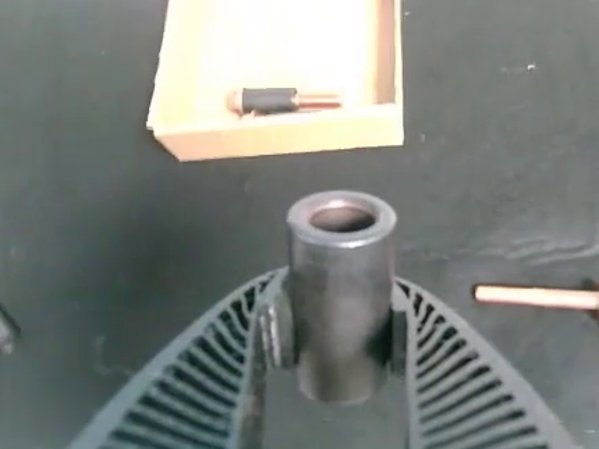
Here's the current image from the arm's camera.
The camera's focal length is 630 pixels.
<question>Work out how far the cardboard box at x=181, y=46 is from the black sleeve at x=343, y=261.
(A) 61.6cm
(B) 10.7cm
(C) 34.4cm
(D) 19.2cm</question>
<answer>(C) 34.4cm</answer>
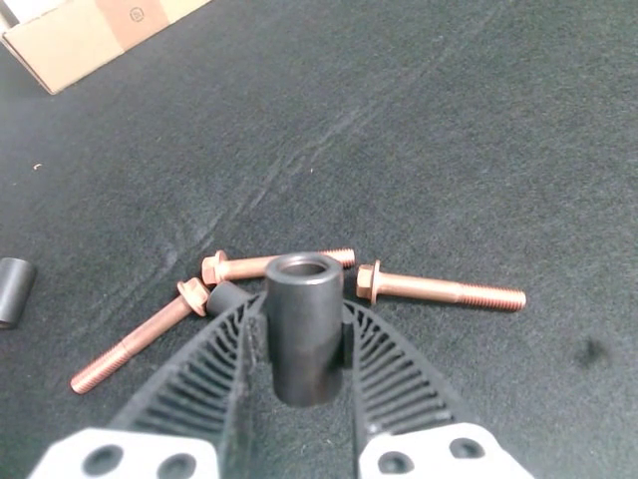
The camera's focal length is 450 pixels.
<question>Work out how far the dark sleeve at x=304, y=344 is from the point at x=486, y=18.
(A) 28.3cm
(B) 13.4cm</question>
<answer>(A) 28.3cm</answer>
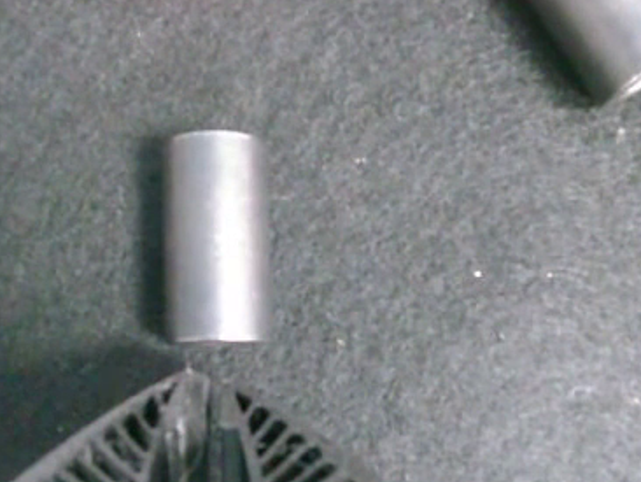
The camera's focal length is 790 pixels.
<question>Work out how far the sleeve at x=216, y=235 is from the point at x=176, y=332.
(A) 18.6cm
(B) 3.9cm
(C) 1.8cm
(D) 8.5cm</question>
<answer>(C) 1.8cm</answer>
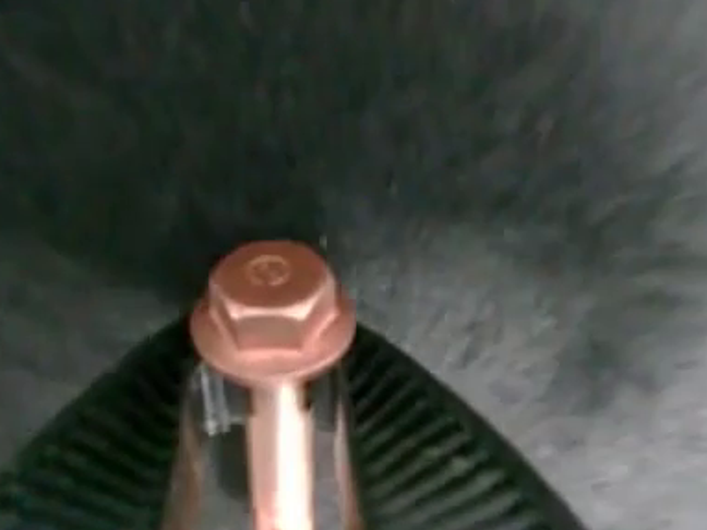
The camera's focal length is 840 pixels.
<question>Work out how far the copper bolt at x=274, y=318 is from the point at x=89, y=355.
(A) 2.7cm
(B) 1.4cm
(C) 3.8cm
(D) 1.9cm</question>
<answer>(C) 3.8cm</answer>
